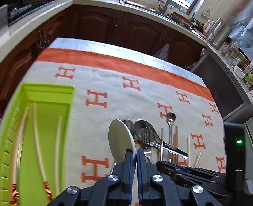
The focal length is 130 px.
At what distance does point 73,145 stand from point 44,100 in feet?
0.37

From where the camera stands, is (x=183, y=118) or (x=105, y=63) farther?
(x=105, y=63)

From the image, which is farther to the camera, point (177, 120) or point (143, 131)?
point (177, 120)

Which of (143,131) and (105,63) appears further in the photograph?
(105,63)

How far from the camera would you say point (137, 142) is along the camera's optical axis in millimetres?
244

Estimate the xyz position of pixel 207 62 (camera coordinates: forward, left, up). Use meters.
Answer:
(0.891, -0.663, 0.360)

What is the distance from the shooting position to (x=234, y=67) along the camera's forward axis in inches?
26.62

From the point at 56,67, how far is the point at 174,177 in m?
0.35

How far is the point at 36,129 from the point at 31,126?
0.01 meters

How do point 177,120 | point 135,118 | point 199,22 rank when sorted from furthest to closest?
point 199,22 → point 177,120 → point 135,118

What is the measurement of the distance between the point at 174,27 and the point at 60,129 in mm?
971

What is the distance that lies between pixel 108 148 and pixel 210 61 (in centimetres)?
105.3

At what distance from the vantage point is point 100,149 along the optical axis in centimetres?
21.3

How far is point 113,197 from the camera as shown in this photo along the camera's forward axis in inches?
2.37

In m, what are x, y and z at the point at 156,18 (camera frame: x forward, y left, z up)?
(0.750, -0.195, 0.599)

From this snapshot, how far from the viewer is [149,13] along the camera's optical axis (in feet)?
2.38

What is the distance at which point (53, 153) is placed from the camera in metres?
0.18

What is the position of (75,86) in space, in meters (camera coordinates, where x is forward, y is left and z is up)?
(0.282, 0.117, 0.040)

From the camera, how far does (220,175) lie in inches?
6.03

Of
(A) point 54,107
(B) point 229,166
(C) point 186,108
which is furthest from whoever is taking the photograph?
(C) point 186,108

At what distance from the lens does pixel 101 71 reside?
0.34 metres

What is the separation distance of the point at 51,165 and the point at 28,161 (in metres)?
0.04

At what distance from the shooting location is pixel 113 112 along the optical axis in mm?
269
